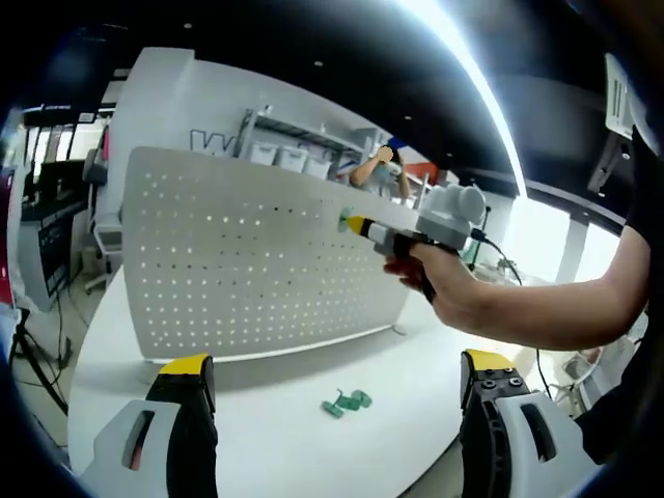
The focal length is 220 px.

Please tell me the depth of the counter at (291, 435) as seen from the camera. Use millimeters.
~250 millimeters.
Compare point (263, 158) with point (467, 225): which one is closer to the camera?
Point (467, 225).
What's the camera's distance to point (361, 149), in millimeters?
~2649 millimeters.
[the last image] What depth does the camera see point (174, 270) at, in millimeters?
~266 millimeters.
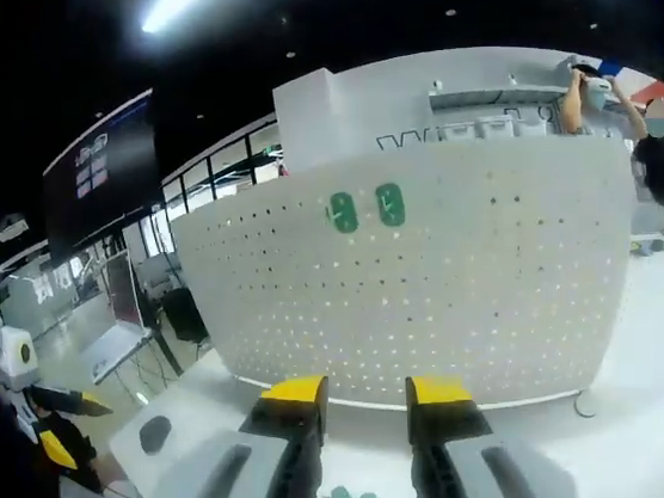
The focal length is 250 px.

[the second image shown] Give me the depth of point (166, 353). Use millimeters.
~727 millimeters.
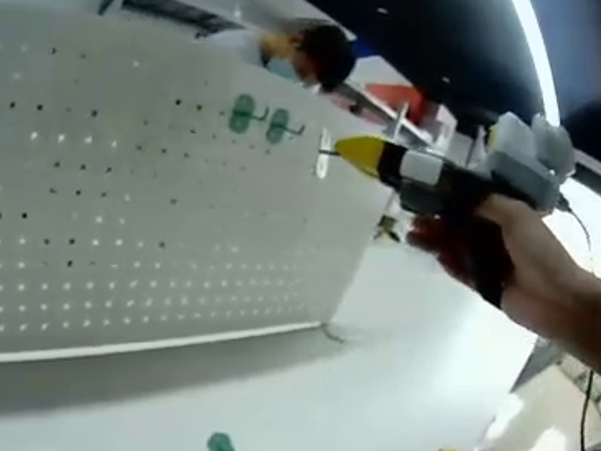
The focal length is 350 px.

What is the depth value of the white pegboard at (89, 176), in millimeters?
~282 millimeters.
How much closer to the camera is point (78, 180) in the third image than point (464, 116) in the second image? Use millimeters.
1744 millimeters.
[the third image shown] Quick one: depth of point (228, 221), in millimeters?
~415 millimeters.
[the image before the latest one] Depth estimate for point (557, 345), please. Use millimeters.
~204 millimeters.
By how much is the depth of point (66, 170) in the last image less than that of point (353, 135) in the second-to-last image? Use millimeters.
2390 millimeters.
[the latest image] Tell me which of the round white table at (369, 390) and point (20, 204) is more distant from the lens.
The round white table at (369, 390).
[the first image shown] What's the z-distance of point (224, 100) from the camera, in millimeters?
~1941 millimeters.
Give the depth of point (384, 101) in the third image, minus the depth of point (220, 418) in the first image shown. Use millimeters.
4003 millimeters.
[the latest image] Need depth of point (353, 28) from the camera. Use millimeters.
~3409 millimeters.
